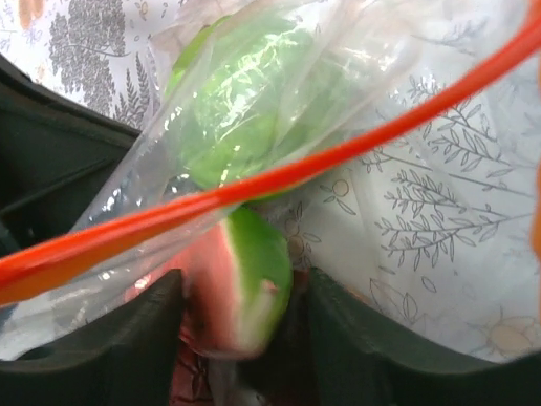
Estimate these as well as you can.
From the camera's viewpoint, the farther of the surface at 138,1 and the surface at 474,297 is the surface at 138,1.
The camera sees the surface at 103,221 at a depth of 17.2 cm.
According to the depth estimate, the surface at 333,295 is 11.5 cm from the camera.
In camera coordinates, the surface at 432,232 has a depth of 16.7 cm.
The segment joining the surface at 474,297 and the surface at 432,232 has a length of 2.9 cm.
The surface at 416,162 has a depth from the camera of 16.9 cm.
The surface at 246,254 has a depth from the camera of 12.9 cm.
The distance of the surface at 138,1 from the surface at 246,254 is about 24.2 cm.
